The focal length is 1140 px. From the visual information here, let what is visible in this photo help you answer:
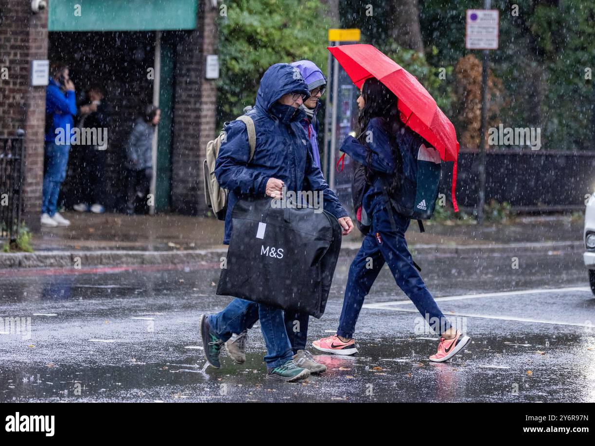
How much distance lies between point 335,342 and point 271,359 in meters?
1.11

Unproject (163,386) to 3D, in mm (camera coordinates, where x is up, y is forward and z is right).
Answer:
(-941, 6558, -771)

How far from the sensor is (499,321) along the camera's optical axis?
963 cm

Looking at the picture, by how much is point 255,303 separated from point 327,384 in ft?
2.15

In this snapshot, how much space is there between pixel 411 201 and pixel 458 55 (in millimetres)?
18950

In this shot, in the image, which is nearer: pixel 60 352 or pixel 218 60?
pixel 60 352

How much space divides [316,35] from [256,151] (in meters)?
12.4

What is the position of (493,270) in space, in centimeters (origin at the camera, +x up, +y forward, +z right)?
(-58, 1379, 236)

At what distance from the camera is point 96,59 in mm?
17546

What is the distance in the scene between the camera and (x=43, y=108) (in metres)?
14.4

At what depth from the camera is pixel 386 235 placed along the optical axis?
7653 mm

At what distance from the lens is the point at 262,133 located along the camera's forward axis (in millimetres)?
6719

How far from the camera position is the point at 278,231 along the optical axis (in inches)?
256

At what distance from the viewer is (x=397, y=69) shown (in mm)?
7688

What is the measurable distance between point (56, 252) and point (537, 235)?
28.3ft

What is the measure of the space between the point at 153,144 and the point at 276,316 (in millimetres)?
10969

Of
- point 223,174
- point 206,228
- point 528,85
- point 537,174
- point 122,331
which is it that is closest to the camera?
point 223,174

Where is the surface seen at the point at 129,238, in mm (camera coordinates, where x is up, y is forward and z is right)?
(-190, 14202, -2091)

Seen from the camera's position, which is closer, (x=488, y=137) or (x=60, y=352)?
(x=60, y=352)

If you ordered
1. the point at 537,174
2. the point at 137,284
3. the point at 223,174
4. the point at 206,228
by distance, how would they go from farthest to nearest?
1. the point at 537,174
2. the point at 206,228
3. the point at 137,284
4. the point at 223,174

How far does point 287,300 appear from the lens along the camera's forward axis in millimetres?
6504

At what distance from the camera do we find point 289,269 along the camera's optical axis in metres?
6.51

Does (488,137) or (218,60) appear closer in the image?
(218,60)
